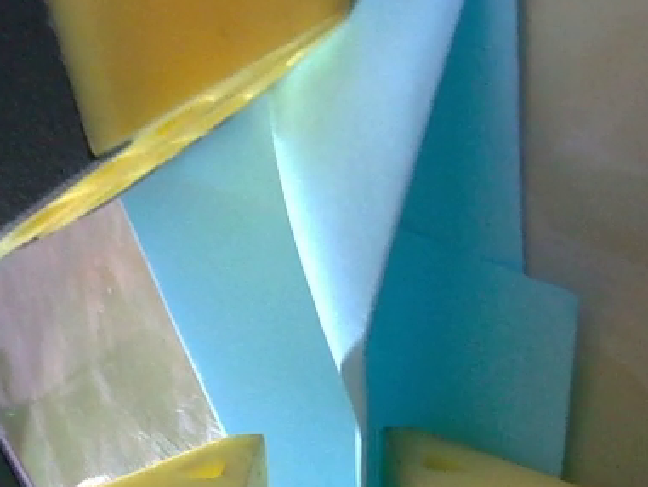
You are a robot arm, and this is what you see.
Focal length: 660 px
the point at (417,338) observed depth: 0.091 metres
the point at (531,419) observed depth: 0.081 metres
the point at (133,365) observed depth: 0.188 metres
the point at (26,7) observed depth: 0.066 metres
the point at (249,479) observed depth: 0.078 metres
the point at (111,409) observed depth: 0.211 metres
